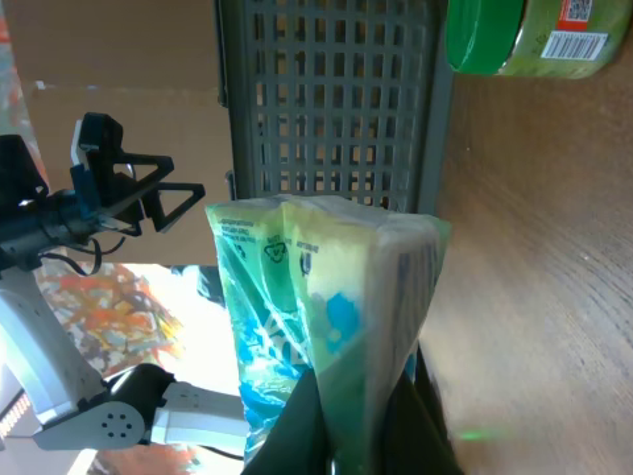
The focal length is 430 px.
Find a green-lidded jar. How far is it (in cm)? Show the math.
Pixel: (555, 38)
Opposite edges: (446, 39), (623, 39)
Size in pixels = 623 - 446 = 177 px
True size ≈ 9.7 cm
Distance from the camera = focal length · true size / size in pixels = 430 · 9.7 / 177 = 23.6 cm
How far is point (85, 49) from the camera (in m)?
0.841
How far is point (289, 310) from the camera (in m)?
0.099
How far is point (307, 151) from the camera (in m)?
0.543
